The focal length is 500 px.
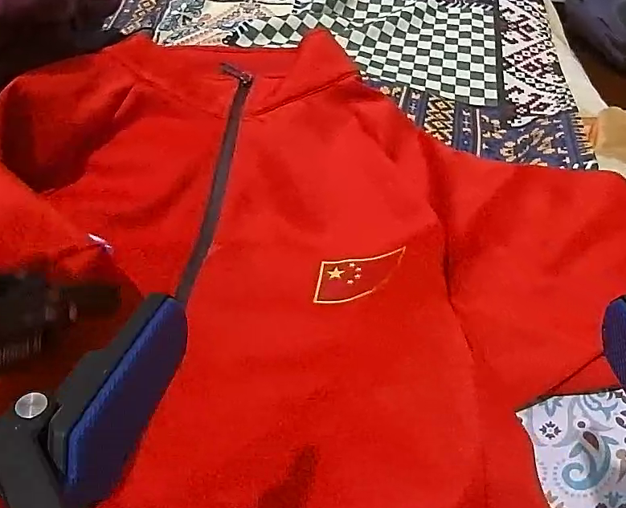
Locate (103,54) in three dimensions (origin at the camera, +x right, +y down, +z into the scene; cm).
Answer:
(-18.4, -15.9, 36.7)

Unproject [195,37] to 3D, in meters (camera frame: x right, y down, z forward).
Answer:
(-0.122, -0.207, 0.444)

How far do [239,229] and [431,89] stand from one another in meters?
0.240

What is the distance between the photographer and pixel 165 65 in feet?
1.291

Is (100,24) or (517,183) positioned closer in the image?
(517,183)

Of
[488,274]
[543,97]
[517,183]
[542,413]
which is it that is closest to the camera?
[542,413]

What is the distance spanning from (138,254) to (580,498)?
0.964ft

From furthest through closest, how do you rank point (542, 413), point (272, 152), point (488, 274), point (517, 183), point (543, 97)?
1. point (543, 97)
2. point (272, 152)
3. point (517, 183)
4. point (488, 274)
5. point (542, 413)

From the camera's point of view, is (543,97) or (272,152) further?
(543,97)

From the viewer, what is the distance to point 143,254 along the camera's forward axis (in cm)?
32.9

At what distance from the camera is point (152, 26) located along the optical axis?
1.784 feet

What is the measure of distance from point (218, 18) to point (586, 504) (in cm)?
58.9

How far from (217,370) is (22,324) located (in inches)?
4.73

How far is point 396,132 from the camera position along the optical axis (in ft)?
1.222

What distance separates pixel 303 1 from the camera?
54.6 cm

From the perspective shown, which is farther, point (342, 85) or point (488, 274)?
point (342, 85)

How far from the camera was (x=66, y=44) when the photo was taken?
0.339 meters

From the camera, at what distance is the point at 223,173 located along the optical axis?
364mm

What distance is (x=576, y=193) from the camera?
0.257m

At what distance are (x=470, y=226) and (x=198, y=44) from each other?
0.317 m

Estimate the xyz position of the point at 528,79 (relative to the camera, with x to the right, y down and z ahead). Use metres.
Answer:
(0.221, -0.178, 0.451)

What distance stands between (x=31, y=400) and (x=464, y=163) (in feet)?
1.055

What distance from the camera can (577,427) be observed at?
6.72 inches
